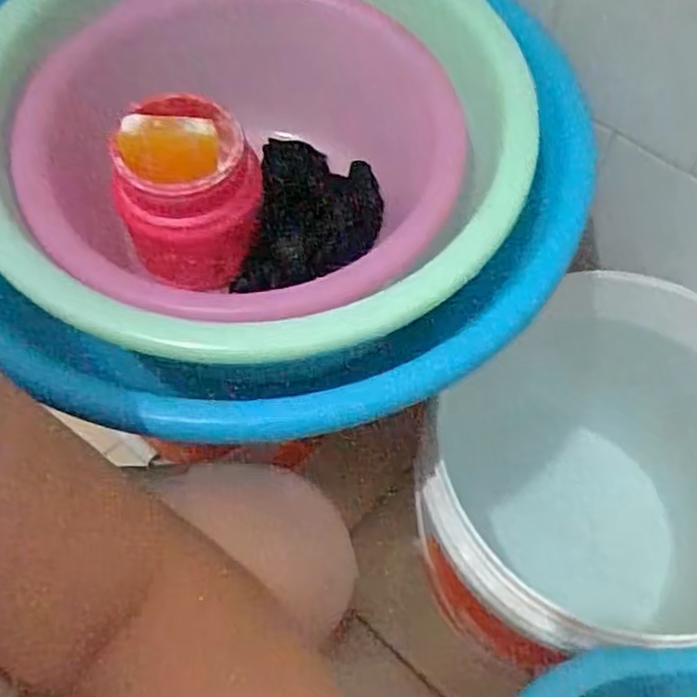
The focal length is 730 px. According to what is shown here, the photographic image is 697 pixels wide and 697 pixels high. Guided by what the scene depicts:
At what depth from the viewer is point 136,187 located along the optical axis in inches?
18.17

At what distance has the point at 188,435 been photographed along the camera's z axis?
39.7 centimetres

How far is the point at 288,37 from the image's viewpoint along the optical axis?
554 millimetres

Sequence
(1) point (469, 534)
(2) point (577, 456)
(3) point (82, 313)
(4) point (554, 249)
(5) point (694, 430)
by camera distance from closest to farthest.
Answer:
(3) point (82, 313) → (4) point (554, 249) → (1) point (469, 534) → (5) point (694, 430) → (2) point (577, 456)

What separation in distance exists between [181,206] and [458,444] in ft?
1.445

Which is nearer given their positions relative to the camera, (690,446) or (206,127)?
(206,127)

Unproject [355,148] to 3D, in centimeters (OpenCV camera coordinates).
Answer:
(0.6, -17.3, 62.9)

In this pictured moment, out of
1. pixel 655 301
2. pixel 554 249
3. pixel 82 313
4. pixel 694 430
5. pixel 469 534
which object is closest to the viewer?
pixel 82 313

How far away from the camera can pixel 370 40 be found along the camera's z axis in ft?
1.777

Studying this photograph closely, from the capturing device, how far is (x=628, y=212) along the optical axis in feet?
2.082

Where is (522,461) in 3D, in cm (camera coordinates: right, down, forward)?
(18.8, 12.2, 77.9)

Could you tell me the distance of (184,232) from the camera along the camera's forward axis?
0.480 metres

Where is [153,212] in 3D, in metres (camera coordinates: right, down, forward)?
(-0.125, -0.088, 0.472)

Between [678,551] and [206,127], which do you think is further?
[678,551]

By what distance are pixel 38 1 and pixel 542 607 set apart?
1.790 feet

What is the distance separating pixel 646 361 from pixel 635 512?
0.178 m

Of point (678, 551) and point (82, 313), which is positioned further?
point (678, 551)

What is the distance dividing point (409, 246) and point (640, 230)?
12.17 inches

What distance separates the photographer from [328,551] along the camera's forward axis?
0.413 m

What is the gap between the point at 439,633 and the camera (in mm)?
814

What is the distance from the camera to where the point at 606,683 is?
49.1cm

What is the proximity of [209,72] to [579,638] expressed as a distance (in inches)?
20.57

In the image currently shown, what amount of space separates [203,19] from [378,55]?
0.452ft
